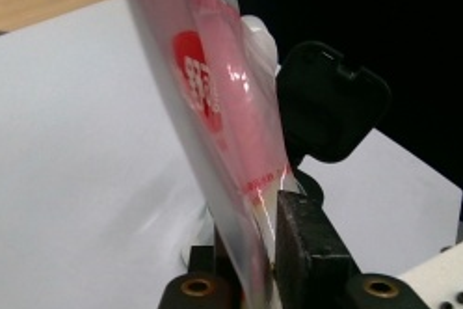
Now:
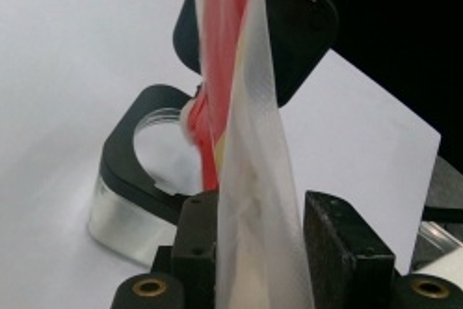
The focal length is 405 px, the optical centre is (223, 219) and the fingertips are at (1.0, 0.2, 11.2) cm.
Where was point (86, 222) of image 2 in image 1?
[179, 255]
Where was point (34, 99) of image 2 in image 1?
[133, 158]
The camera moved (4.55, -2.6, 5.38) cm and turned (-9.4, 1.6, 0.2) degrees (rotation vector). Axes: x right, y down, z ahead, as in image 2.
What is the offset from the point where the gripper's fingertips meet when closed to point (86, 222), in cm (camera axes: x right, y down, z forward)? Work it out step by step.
Same point in image 1: (179, 255)
Lens distortion: small
With the camera's turn undone = (179, 255) rotated by (9.4, -1.6, -0.2) degrees = (168, 189)
Shift in x = 168 - 86 = 82 px
Pixels from centre = 168 - 223 = -55 px
Depth = (focal length * move right - pixels from centre * move ahead) / shift = (405 * 4.55 - (-55) * 5.38) / 82 = (1842.75 - (-295.9)) / 82 = 2138.65 / 82 = 26.1 cm
Right of the camera = (x - centre x) * depth / focal length = (86 - 223) * 26.1 / 405 = -8.8 cm
Down from the camera = (y - centre y) * depth / focal length = (222 - 219) * 26.1 / 405 = 0.2 cm
Offset = (right, down, depth) - fingertips = (-8.8, 0.2, 26.1) - (1.0, 0.2, 11.2) = (-9.8, 0.0, 14.9) cm
Between the fingers? no
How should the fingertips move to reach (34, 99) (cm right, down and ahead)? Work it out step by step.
Same point in image 1: (133, 158)
Lens distortion: small
With the camera's turn undone = (133, 158) rotated by (9.4, -1.6, -0.2) degrees = (117, 87)
Shift in x = 117 - 34 = 83 px
Pixels from centre = 117 - 223 = -106 px
Depth = (focal length * move right - pixels from centre * move ahead) / shift = (405 * 4.55 - (-106) * 5.38) / 83 = (1842.75 - (-570.28)) / 83 = 2413.03 / 83 = 29.1 cm
Right of the camera ~ -13.7 cm
Down from the camera ~ -8.7 cm
Offset = (right, down, depth) - fingertips = (-13.7, -8.7, 29.1) - (1.0, 0.2, 11.2) = (-14.7, -8.9, 17.9) cm
Between the fingers? no
